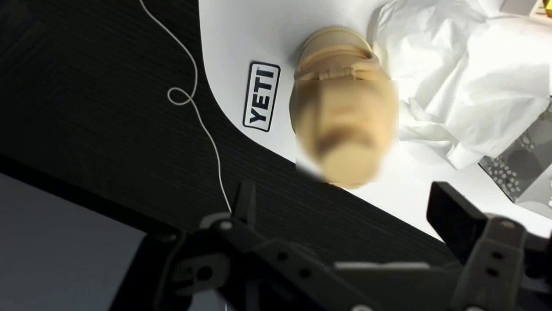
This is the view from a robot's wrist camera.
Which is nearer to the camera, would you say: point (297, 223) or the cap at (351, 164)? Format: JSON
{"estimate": "cap at (351, 164)"}
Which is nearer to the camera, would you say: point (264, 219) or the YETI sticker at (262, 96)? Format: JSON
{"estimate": "YETI sticker at (262, 96)"}
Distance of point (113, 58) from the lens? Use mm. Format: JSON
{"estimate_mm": 1175}
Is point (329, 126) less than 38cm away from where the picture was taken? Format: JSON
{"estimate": true}
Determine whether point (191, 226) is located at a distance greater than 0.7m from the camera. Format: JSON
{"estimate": true}
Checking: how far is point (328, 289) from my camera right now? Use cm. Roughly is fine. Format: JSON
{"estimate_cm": 8}
